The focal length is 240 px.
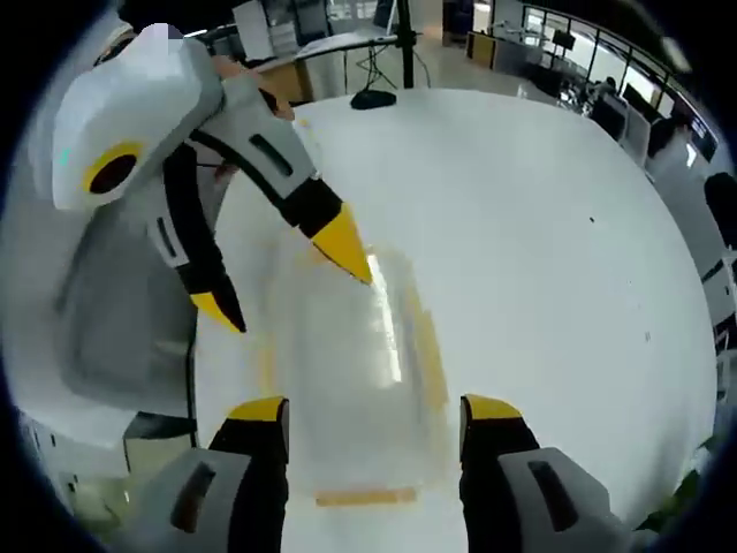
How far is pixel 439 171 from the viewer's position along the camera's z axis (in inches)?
12.55

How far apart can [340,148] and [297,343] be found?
1.049 ft

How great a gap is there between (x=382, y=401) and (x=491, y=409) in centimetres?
13.4

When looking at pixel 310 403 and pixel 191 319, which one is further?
pixel 191 319

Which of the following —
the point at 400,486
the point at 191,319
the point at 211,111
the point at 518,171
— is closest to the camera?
the point at 211,111

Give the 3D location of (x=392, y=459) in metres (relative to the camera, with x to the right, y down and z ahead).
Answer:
(0.018, 0.155, 0.174)

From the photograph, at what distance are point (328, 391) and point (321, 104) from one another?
0.612 m

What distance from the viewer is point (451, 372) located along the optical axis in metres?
0.204

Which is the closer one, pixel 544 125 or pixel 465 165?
pixel 465 165

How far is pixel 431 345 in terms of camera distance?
217 millimetres

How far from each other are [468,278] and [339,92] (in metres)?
2.150

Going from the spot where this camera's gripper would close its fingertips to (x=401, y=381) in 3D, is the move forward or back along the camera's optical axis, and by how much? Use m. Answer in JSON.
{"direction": "forward", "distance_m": 0.078}

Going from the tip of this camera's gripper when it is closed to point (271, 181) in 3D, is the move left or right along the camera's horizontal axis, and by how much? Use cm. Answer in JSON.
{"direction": "left", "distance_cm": 5.3}

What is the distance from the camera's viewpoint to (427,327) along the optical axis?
0.737 ft

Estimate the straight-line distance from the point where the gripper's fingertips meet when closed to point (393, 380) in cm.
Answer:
8.5

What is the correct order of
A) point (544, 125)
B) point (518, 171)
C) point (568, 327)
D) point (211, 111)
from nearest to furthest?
point (211, 111) → point (568, 327) → point (518, 171) → point (544, 125)

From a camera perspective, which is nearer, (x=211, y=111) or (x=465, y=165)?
(x=211, y=111)

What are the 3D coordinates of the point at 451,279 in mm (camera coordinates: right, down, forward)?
(83, -5, 244)

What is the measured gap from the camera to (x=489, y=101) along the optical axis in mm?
451

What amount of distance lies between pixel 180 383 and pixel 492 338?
13.38 inches

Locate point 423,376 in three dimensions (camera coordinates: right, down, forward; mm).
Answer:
(46, 83, 205)

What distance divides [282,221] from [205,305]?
0.185 meters

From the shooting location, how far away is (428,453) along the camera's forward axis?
17.4 cm

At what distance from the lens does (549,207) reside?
11.01 inches

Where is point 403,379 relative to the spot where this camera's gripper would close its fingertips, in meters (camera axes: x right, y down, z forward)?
(0.017, 0.031, 0.078)

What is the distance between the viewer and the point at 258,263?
0.274 metres

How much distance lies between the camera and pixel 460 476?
159 millimetres
